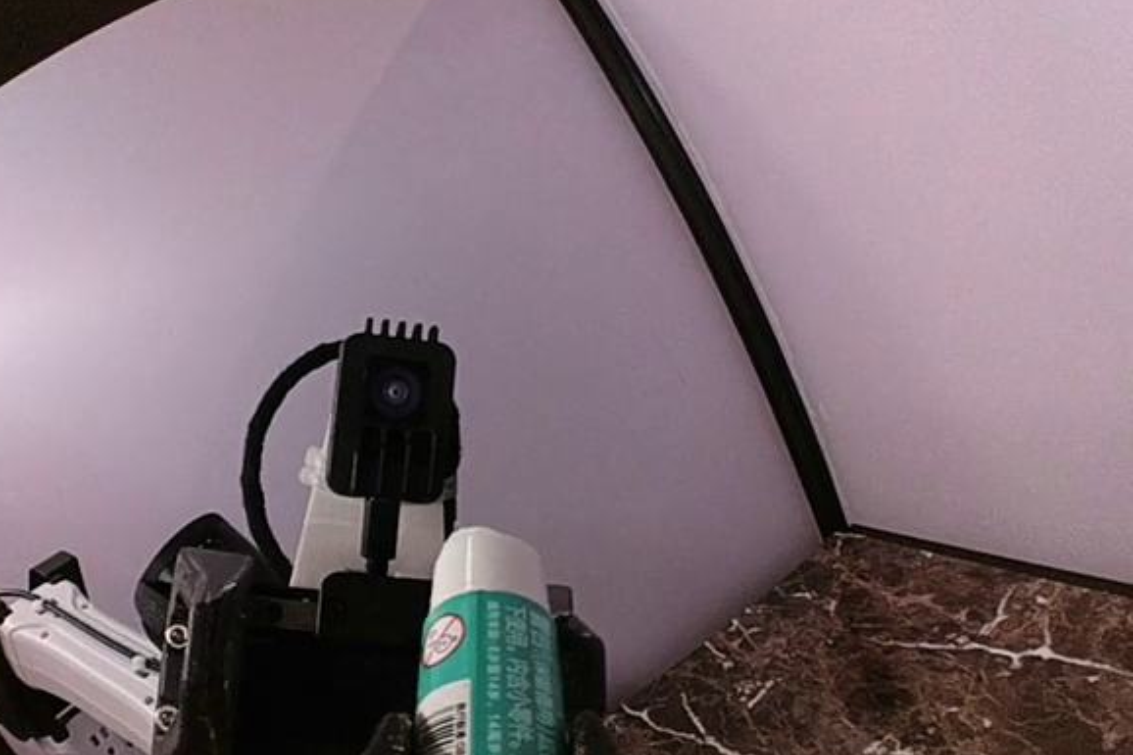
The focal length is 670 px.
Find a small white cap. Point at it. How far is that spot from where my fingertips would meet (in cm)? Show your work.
Where the fingertips would meet: at (490, 740), depth ≈ 9.4 cm
Small white cap: at (481, 559), depth ≈ 11.3 cm
Forward = object depth - fingertip depth = 11.3 - 9.4 = 1.9 cm
Right of the fingertips ≈ -0.1 cm
Down from the fingertips ≈ -2.4 cm
Distance = √(forward² + right² + down²) = √(1.9² + (-0.1)² + (-2.4)²) = 3.1 cm
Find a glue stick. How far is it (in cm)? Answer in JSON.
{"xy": [491, 722], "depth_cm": 8.4}
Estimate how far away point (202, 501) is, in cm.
61.7
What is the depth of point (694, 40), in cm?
61.6
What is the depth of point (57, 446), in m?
0.58
